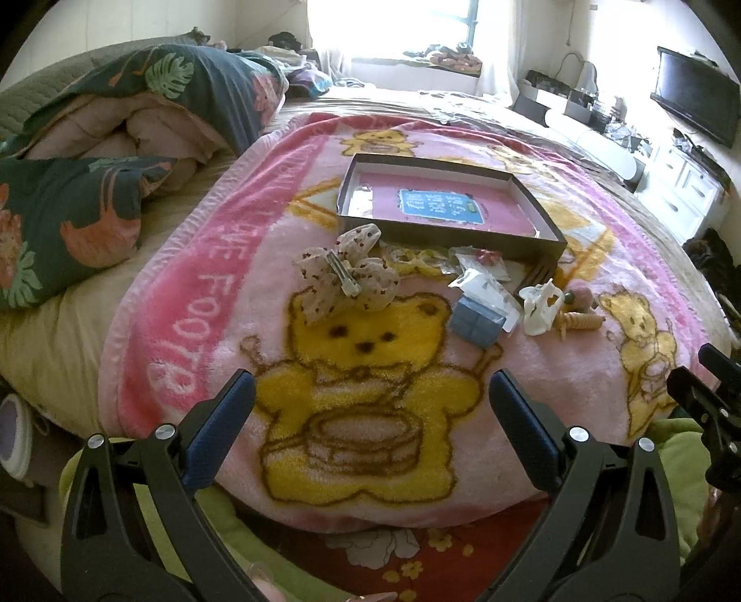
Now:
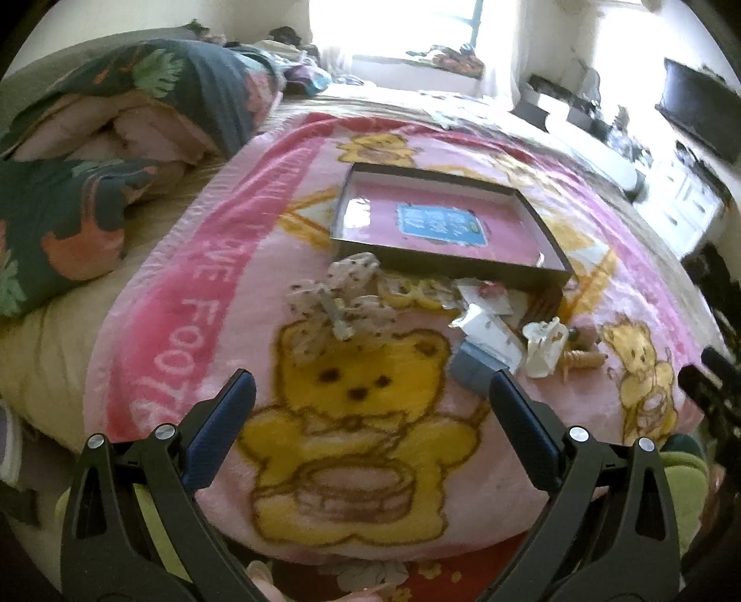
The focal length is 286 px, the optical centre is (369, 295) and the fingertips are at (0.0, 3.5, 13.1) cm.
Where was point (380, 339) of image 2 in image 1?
[385, 297]
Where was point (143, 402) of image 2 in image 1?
[159, 363]
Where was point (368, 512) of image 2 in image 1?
[377, 464]
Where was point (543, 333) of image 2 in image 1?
[538, 293]
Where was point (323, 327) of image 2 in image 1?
[332, 287]
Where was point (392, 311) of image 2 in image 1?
[395, 273]
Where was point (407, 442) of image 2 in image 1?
[412, 391]
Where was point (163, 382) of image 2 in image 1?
[180, 346]
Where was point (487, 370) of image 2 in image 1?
[485, 320]
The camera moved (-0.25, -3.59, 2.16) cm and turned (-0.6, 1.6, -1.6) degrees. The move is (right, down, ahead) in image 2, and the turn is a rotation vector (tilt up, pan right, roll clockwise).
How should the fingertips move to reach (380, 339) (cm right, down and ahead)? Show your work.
Same point in image 1: (385, 297)
Lens distortion: small
Corrected for the turn = (385, 297) rotated by (0.6, -1.6, 1.6) degrees = (377, 294)
Parallax in y = 294 - 339 = -45 px
Pixels from centre = 294 - 295 = -1 px
Depth = (focal length * move down - pixels from centre * move ahead) / parallax = (286 * (-3.59) - (-1) * 2.16) / (-45) = (-1026.74 - (-2.16)) / (-45) = -1024.58 / (-45) = 22.8 cm
Right of the camera = (x - centre x) * depth / focal length = (380 - 369) * 22.8 / 286 = 0.9 cm
Down from the camera = (y - centre y) * depth / focal length = (339 - 295) * 22.8 / 286 = 3.5 cm
From the fingertips = (right, down, depth) - fingertips = (0.9, 3.5, 22.8) - (0.0, 3.5, 13.1) = (0.9, 0.0, 9.7) cm
Would closing now pinch that exact spot? no
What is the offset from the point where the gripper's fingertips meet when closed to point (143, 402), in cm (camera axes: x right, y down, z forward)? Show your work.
Same point in image 1: (159, 363)
Lens distortion: too large to triangulate
Estimated depth: about 16.6 cm
Right of the camera: about -18.5 cm
Down from the camera: about 8.7 cm
From the fingertips = (right, down, depth) - fingertips = (-18.5, 8.7, 16.6) - (0.0, 3.5, 13.1) = (-18.5, 5.2, 3.5) cm
Would closing now pinch that exact spot? no
